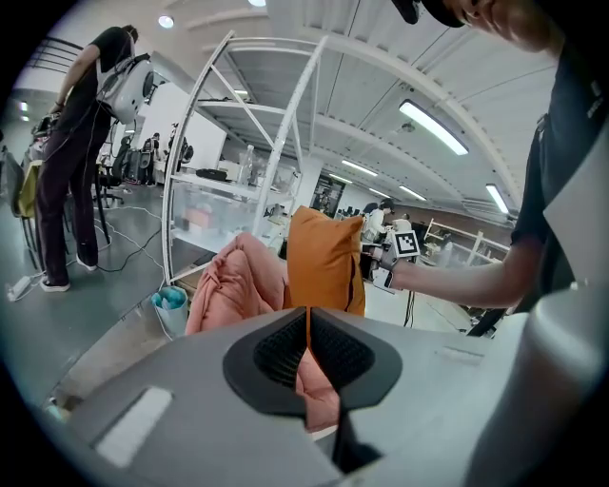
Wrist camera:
| the seat at pixel (238,281) depth (from camera) | 347 mm |
| spatial distance the seat at pixel (238,281) to the point at (361,139) | 3534 mm |
| shallower of the point at (206,301) and the point at (206,164) | the point at (206,301) |
| dist the point at (206,301) to the point at (206,164) | 4035 mm |
| closest to lens, the point at (294,131) or the point at (204,259) | the point at (294,131) |
| 3D distance between the point at (294,131) and the point at (268,281) | 788 mm |
